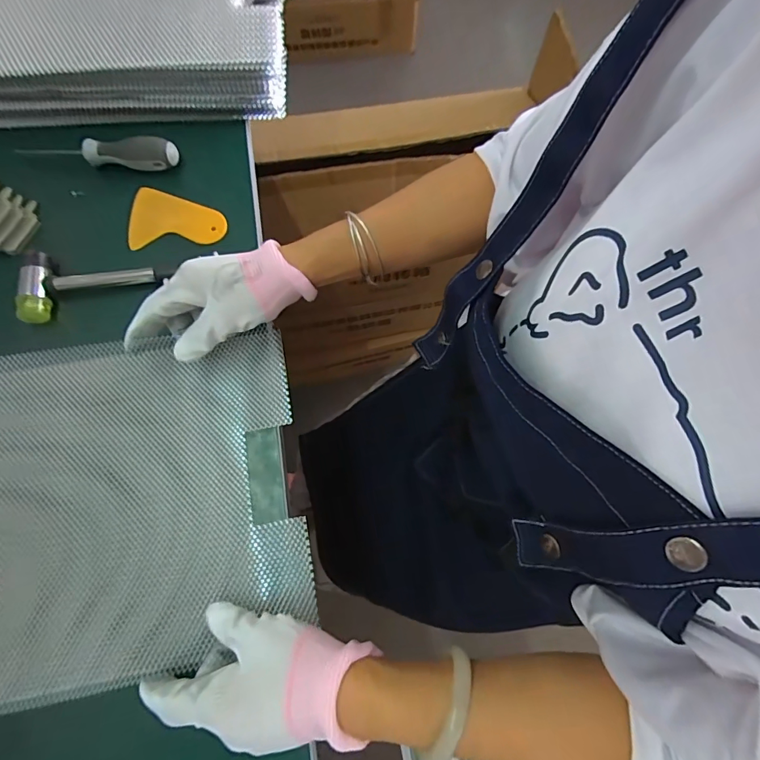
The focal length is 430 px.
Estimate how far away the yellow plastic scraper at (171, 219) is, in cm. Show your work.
Opposite edges: (127, 229), (227, 221)
True span parallel to the image plane ~ 9.6 cm
Span in the image = sqrt((227 - 127)**2 + (229 - 221)**2) = 100 px
Depth = focal length * true span / span in the image = 430 * 9.6 / 100 = 41.3 cm
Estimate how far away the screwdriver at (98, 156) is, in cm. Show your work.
Opposite edges: (15, 152), (179, 152)
True span parallel to the image plane ~ 15.9 cm
Span in the image = 179 - 15 = 164 px
Depth = focal length * true span / span in the image = 430 * 15.9 / 164 = 41.7 cm
